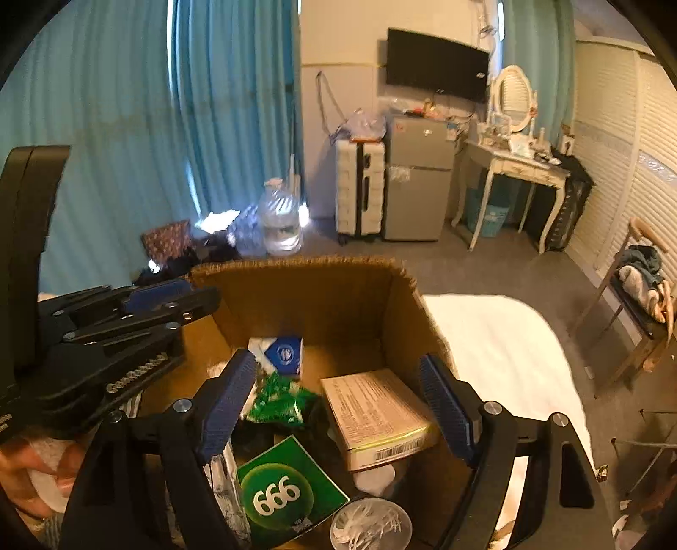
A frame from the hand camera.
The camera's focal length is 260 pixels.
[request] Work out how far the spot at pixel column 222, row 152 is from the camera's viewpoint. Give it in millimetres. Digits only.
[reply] 1655
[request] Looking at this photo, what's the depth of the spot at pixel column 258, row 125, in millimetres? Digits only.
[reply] 1552
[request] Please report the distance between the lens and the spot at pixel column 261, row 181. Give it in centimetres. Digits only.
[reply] 183
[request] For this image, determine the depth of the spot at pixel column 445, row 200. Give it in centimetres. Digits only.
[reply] 149
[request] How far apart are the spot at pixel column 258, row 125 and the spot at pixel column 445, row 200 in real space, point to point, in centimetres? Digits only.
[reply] 138
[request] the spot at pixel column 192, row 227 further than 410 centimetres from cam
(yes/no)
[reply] No.
